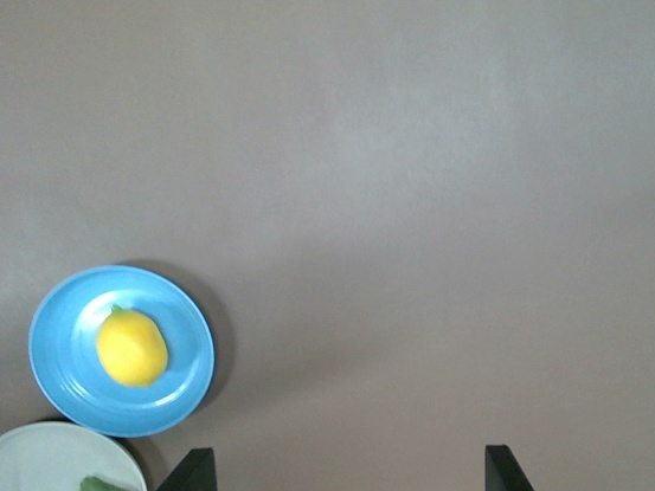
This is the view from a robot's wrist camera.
Would a sticker reading 'bigger of the pair' be misplaced if it went on the lemon rather than the blue plate located at column 75, row 383?
Answer:
yes
Would placing the lemon require more free space than placing the blue plate located at column 75, row 383?
Answer:
no
